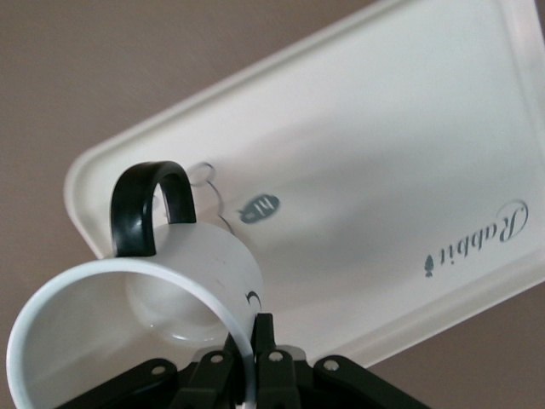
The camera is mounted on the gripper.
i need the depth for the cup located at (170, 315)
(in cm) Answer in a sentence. The distance between the lens and the cup located at (170, 315) is 18.5 centimetres.
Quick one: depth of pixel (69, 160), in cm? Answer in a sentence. From where the picture was taken, pixel (69, 160) is about 20.6 centimetres away.
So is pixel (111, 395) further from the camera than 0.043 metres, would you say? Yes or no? yes
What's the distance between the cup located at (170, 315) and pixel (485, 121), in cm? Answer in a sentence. The real-world distance between the cup located at (170, 315) and pixel (485, 121) is approximately 23.7 centimetres.
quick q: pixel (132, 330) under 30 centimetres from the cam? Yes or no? yes
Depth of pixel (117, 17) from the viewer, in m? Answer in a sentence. The depth of pixel (117, 17) is 0.191 metres.
